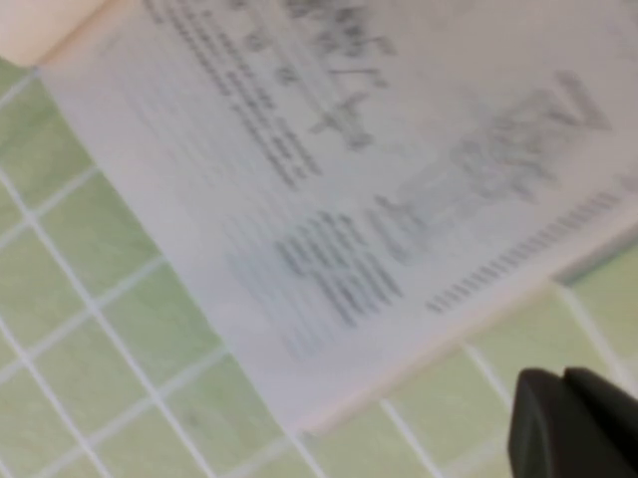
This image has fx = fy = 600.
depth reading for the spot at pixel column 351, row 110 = 209 mm
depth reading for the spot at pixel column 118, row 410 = 245 mm
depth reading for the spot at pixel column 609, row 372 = 210 mm
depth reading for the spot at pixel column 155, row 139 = 224 mm
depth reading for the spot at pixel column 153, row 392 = 243 mm
